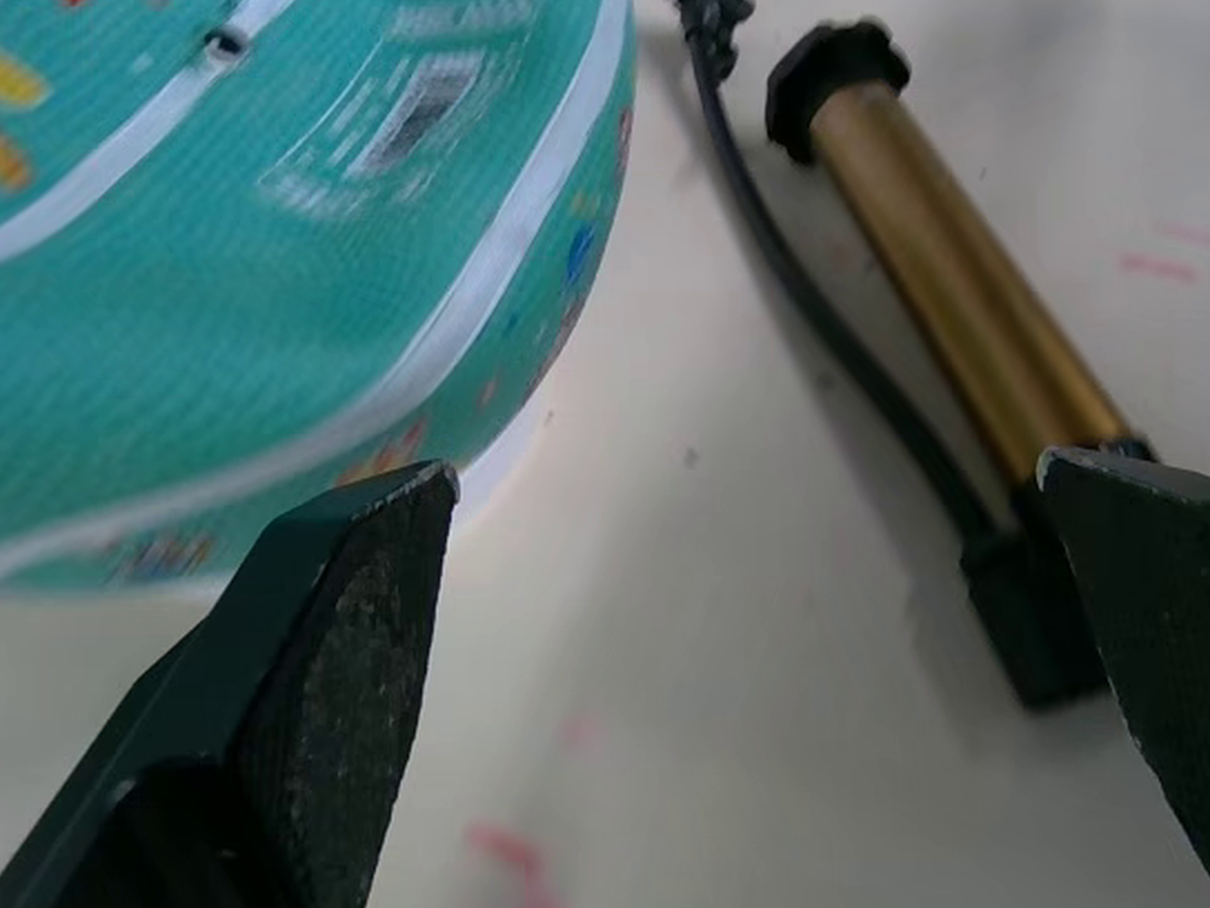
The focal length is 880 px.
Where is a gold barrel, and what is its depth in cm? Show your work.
Pixel: (1019, 377)
Edge pixels: (913, 308), (1002, 249)
Apparent span = sqrt((1002 - 913)**2 + (308 - 249)**2) = 107 px
Actual span ~ 2.6 cm
Depth = focal length * actual span / apparent span = 880 * 2.6 / 107 = 21.4 cm
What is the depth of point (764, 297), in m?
0.228
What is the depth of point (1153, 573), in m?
0.080
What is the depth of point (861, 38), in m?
0.249
